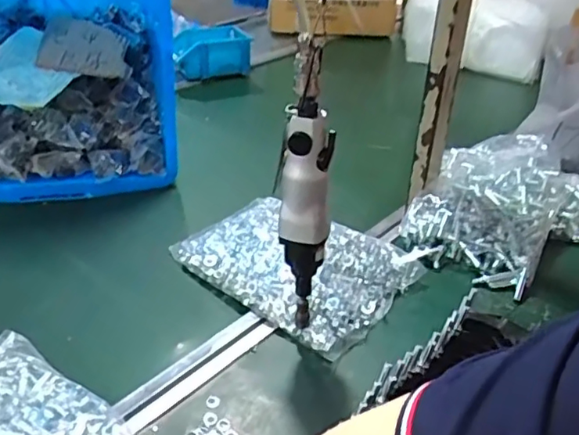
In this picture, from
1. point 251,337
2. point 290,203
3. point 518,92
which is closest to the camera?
point 290,203

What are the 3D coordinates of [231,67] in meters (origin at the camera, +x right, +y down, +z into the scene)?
(-0.132, -0.344, 1.354)

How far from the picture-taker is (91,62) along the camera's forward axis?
94.2cm

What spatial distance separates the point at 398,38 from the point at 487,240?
1056 mm

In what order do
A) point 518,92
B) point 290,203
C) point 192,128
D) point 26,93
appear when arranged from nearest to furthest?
point 290,203 → point 26,93 → point 192,128 → point 518,92

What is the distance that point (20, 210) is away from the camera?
882 millimetres

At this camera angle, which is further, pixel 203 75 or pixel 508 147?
pixel 203 75

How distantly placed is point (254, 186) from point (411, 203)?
2.034 ft

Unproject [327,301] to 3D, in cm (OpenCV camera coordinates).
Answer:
(4.4, 9.8, 68.5)

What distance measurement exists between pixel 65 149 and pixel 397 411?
0.727 metres

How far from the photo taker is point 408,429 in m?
0.316

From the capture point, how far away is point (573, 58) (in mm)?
994

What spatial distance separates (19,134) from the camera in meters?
0.902

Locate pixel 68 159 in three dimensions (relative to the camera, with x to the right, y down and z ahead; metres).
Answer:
(-0.336, -0.089, 0.897)

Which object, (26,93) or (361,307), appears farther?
(26,93)

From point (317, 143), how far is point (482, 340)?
304 mm

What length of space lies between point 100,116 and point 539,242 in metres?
0.693

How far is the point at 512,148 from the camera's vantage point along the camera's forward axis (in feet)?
3.059

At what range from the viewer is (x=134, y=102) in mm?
965

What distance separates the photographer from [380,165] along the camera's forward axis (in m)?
1.043

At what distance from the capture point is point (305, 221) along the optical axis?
0.578 meters

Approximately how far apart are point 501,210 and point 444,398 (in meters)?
0.555
